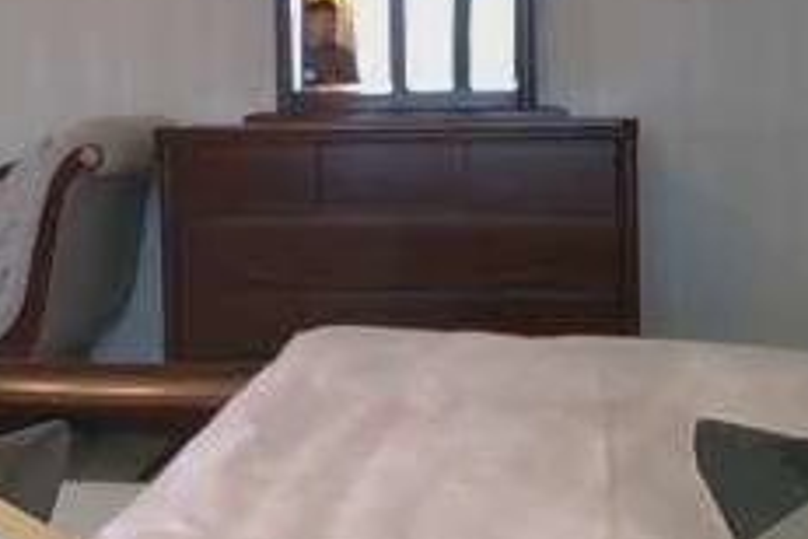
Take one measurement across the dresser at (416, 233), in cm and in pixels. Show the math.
Actual size ~ 109.0 cm
Edge pixels: (162, 243), (634, 225)
Size in the image = sqrt((634 - 162)**2 + (243 - 225)**2) = 472 px
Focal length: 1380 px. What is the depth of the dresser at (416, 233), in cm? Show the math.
Distance = focal length * actual size / size in the image = 1380 * 109.0 / 472 = 318.7 cm
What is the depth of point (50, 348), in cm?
314.0
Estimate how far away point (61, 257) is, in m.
3.08
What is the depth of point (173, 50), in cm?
366.8
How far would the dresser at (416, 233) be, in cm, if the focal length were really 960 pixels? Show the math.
Distance = focal length * actual size / size in the image = 960 * 109.0 / 472 = 221.7 cm
